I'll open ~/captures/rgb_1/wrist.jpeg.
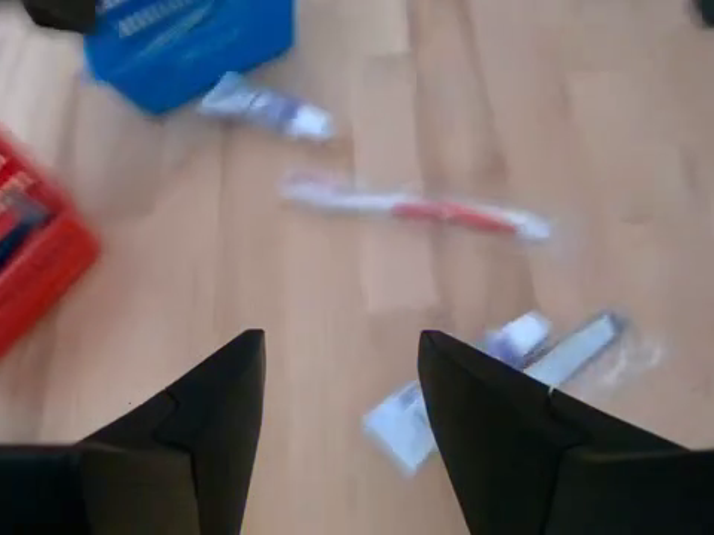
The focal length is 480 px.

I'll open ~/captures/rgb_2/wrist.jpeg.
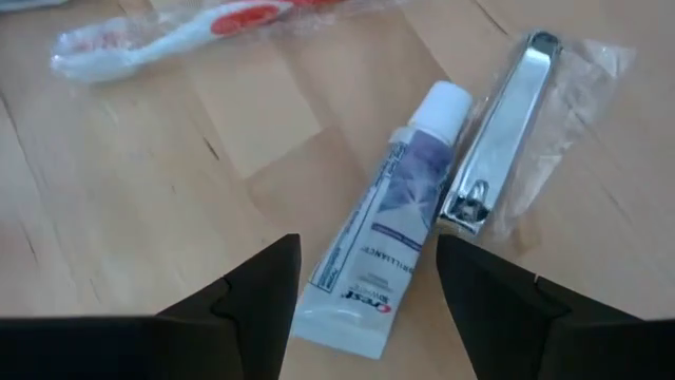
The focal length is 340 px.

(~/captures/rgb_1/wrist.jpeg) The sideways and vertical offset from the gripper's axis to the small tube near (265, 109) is 0.035 m left and 0.048 m up.
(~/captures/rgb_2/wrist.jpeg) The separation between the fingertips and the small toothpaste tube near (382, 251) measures 0.006 m.
